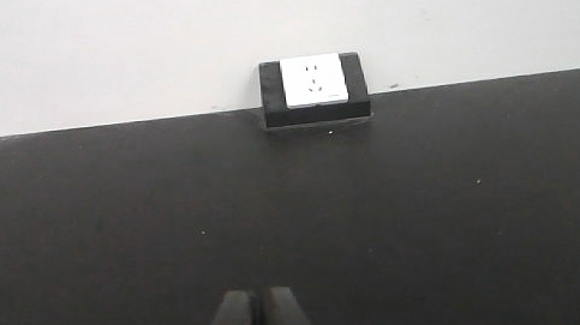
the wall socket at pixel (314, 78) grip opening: 0.086 m
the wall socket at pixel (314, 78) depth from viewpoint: 0.829 m
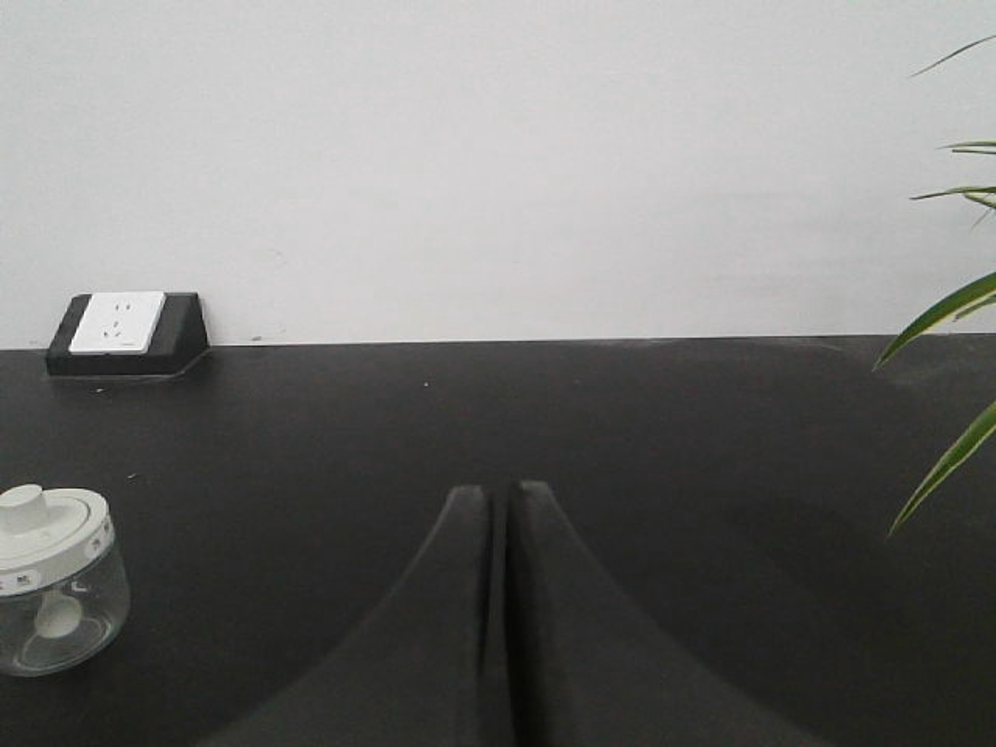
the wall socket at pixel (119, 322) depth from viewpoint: 0.865 m
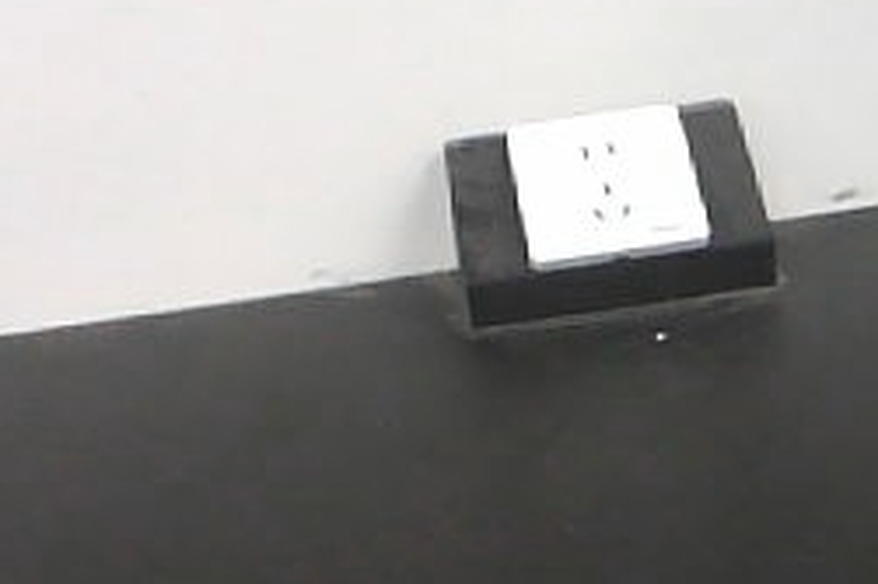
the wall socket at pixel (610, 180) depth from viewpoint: 0.828 m
